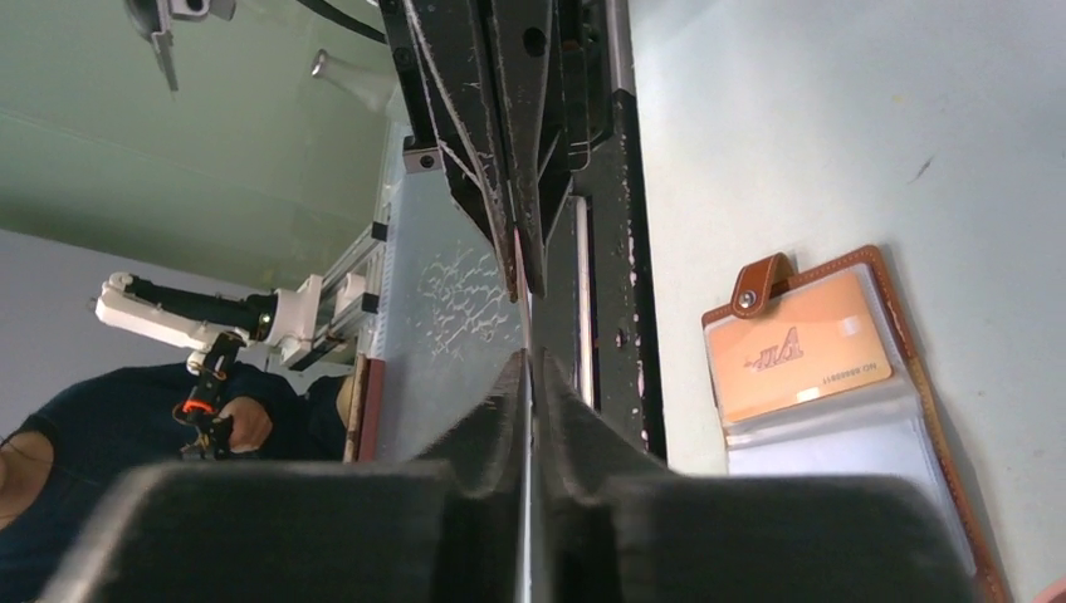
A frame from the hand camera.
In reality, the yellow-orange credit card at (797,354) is 0.053 metres wide.
